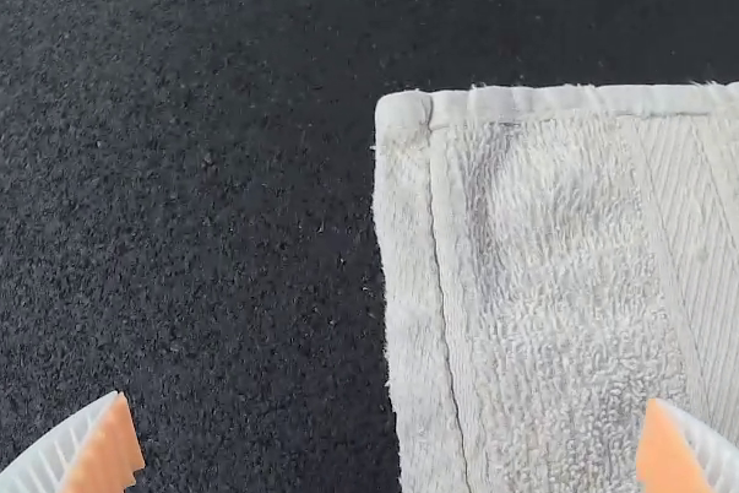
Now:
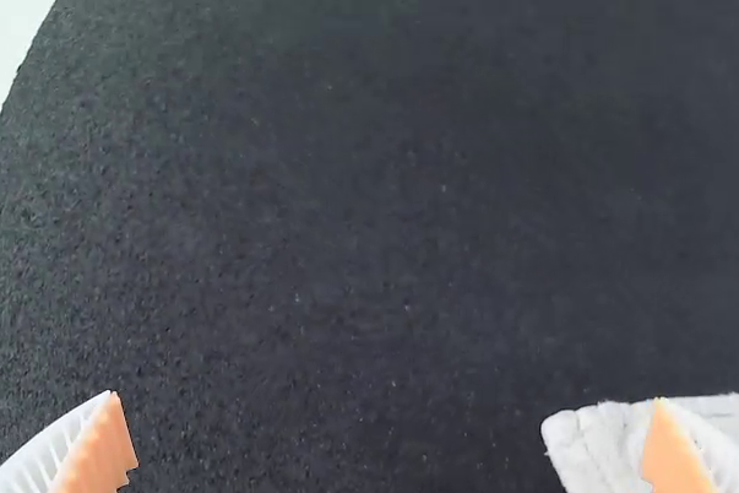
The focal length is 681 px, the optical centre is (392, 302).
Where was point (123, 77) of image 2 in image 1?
out of view
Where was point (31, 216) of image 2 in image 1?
out of view
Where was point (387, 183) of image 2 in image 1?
[322, 363]
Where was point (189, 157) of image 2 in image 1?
[9, 348]
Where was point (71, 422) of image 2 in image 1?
on the gripper
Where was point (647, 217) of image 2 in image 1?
out of view
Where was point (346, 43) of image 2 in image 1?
[232, 50]
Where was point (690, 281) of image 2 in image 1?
out of view
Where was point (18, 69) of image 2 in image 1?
out of view
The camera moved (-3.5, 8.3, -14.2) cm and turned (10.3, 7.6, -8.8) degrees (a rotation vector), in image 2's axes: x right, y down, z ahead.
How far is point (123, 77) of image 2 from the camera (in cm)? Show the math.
Same point in image 1: out of view, so can't triangulate
Depth by eye ≈ 29.7 cm
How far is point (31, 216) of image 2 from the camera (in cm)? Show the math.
Same point in image 1: out of view, so can't triangulate
Depth by eye ≈ 25.6 cm
